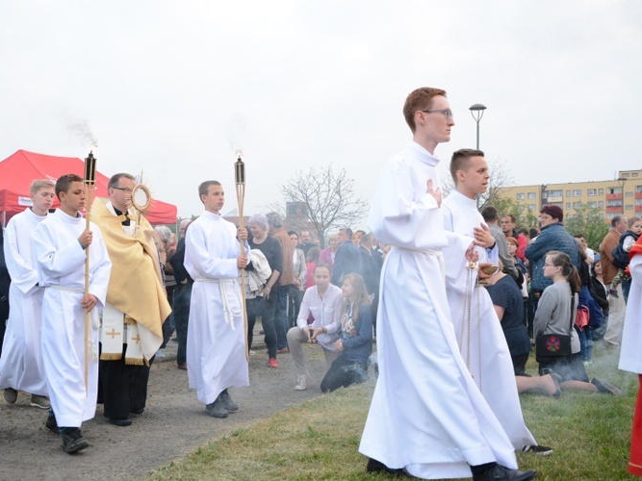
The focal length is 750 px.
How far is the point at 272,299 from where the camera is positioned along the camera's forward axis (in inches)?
446

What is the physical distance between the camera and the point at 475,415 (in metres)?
4.25

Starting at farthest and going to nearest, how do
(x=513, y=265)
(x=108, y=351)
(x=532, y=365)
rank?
(x=532, y=365)
(x=513, y=265)
(x=108, y=351)

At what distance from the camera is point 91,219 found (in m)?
6.95

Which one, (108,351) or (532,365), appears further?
(532,365)

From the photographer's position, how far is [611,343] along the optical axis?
11557 millimetres

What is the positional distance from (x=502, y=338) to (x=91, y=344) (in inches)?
131

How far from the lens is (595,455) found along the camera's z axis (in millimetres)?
5170

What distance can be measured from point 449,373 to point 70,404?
3108mm

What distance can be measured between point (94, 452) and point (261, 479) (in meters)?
1.70

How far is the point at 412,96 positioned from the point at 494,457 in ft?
7.58

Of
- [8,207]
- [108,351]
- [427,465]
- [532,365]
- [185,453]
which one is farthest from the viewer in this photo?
[8,207]

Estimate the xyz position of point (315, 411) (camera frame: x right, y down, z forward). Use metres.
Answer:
(-0.05, 1.59, 6.99)

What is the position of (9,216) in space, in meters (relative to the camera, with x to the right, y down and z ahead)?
(-5.56, -0.42, 13.31)

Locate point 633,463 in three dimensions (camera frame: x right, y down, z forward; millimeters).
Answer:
(1724, 1229, 4186)

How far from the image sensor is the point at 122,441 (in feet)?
20.3

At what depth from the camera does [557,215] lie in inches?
390

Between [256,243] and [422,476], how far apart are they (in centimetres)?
702

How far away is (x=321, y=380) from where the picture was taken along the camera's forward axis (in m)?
9.40

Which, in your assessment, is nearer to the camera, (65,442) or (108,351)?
(65,442)

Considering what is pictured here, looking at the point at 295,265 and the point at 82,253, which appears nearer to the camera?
the point at 82,253

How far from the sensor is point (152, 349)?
698 cm

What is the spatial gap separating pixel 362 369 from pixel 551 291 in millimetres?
2238
